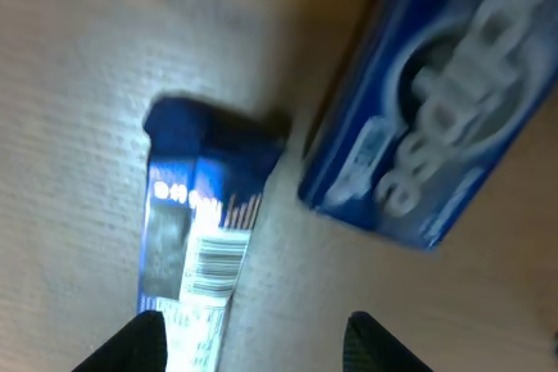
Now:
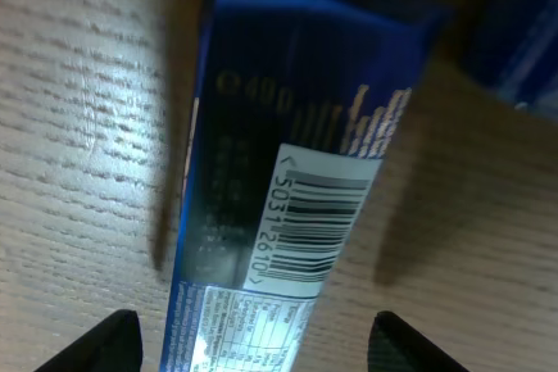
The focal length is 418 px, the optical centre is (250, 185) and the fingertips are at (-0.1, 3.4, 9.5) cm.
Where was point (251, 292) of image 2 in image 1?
[184, 302]
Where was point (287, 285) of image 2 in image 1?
[206, 299]
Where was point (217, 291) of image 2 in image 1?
[164, 301]
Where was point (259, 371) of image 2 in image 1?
[195, 354]
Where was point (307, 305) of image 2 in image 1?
[219, 312]
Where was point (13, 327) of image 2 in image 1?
[42, 320]
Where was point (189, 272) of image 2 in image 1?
[146, 290]
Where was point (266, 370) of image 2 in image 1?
[199, 353]
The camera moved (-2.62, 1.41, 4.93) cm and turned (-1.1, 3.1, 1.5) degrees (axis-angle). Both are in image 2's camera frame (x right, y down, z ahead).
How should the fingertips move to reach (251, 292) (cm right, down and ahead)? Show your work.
In image 1: (184, 302)
Lens distortion: small
With the camera's turn undone = (184, 302) rotated by (1.1, -3.1, -1.5) degrees = (164, 296)
Parallax in x = 164 - 251 = -87 px
Pixels from centre = 164 - 250 = -86 px
Depth = (focal length · move right - pixels from centre · move ahead) / parallax = (418 · (-2.62) - (-86) · 4.93) / (-87) = (-1095.16 - (-423.98)) / (-87) = -671.18 / (-87) = 7.7 cm
Right of the camera = (x - centre x) · depth / focal length = (251 - 250) · 7.7 / 418 = 0.0 cm
Down from the camera = (y - centre y) · depth / focal length = (292 - 185) · 7.7 / 418 = 2.0 cm
From the fingertips = (right, down, depth) - fingertips = (0.0, 2.0, 7.7) - (-0.1, 3.4, 9.5) = (0.1, -1.4, -1.8) cm
Between the fingers? no
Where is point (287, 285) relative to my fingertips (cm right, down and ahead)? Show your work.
In image 1: (206, 299)
Lens distortion: small
With the camera's turn undone = (206, 299) rotated by (1.1, -3.1, -1.5) degrees = (186, 293)
Parallax in x = 186 - 287 = -101 px
Pixels from centre = 186 - 250 = -64 px
Depth = (focal length · move right - pixels from centre · move ahead) / parallax = (418 · (-2.62) - (-64) · 4.93) / (-101) = (-1095.16 - (-315.52)) / (-101) = -779.64 / (-101) = 7.7 cm
Right of the camera = (x - centre x) · depth / focal length = (287 - 250) · 7.7 / 418 = 0.7 cm
Down from the camera = (y - centre y) · depth / focal length = (285 - 185) · 7.7 / 418 = 1.8 cm
From the fingertips = (right, down, depth) - fingertips = (0.7, 1.8, 7.7) - (-0.1, 3.4, 9.5) = (0.8, -1.6, -1.8) cm
Between the fingers? no
